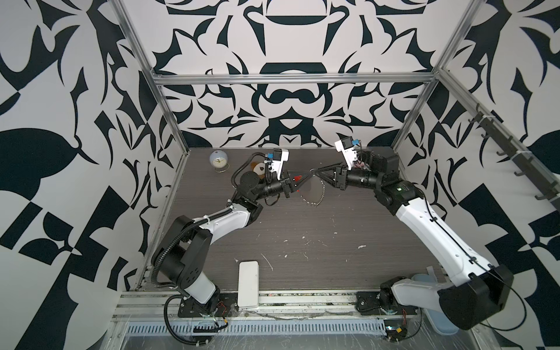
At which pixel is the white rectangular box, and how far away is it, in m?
(248, 271), 0.780 m
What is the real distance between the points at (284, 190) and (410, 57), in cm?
78.4
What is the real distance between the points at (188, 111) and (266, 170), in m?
0.677
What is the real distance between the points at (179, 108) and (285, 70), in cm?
54.9
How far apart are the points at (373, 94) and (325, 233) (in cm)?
68.2
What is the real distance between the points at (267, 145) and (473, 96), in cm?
91.4
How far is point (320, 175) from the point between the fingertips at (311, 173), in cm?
4.1
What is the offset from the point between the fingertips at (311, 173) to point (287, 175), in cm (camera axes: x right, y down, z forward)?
-7.9, 0.7, -4.1
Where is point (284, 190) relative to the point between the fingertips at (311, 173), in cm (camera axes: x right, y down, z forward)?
-8.7, 5.1, -4.2
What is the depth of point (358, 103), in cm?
108.3
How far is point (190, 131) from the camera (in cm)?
119.3
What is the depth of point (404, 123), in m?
1.156
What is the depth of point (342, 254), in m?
0.871
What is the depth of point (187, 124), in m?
1.161
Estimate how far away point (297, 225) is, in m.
0.944
